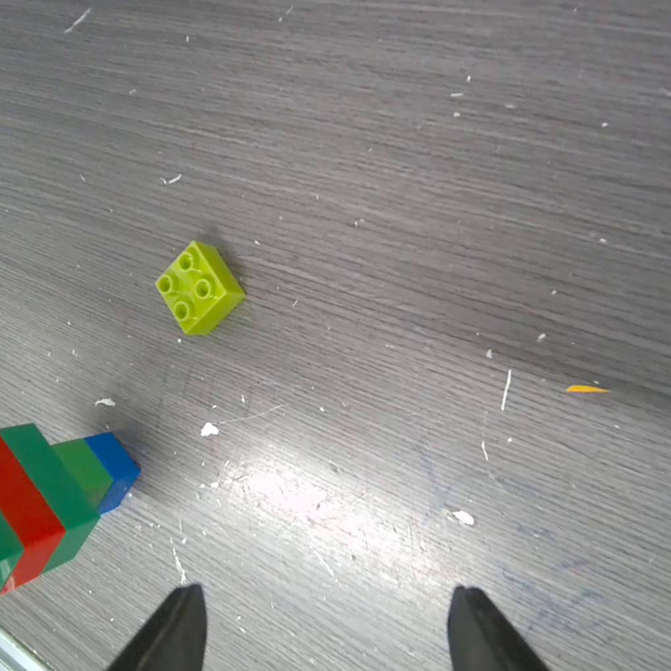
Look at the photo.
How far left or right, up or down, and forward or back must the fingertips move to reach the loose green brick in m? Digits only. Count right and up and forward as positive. [-0.070, +0.017, +0.150]
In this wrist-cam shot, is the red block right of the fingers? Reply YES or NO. NO
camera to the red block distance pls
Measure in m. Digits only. 0.195
